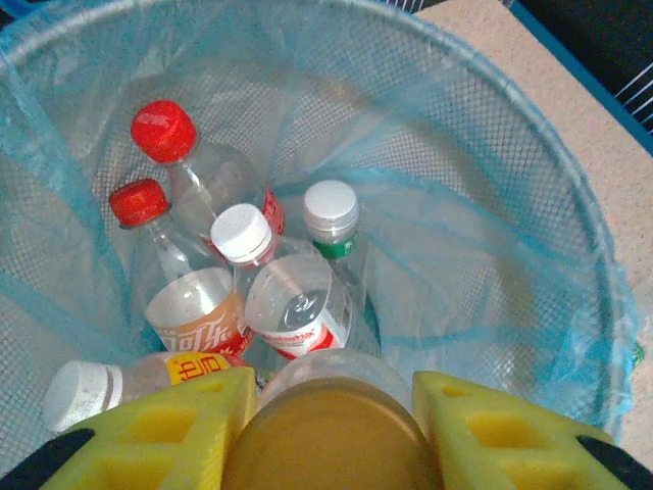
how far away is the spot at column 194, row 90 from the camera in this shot 21.4 cm
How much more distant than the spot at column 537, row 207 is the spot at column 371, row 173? 8.7 cm
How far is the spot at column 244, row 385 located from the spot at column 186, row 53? 17.4 cm
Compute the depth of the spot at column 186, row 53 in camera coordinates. 19.3 cm
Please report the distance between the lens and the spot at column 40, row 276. 18.5 cm
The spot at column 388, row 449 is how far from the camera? 6.4 cm
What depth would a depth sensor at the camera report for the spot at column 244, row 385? 8.0 cm
